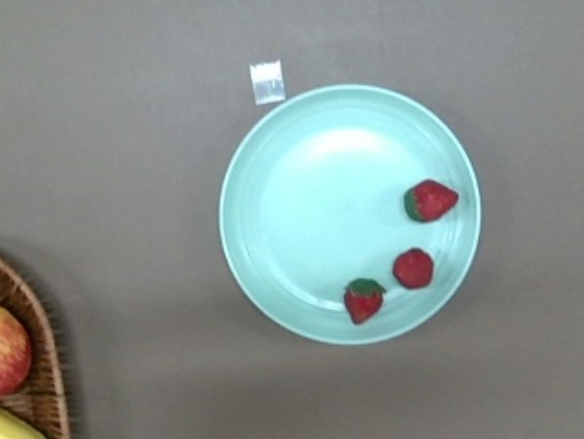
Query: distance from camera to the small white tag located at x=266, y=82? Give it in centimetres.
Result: 55.6 cm
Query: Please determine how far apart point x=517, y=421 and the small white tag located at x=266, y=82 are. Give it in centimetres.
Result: 34.1 cm
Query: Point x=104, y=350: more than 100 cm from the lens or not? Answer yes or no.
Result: no
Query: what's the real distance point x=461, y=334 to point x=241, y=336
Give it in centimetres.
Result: 17.8 cm
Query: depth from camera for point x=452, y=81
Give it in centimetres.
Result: 55.3 cm
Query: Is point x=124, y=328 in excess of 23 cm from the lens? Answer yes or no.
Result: yes
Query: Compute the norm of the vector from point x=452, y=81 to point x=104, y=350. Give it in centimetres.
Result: 35.3 cm
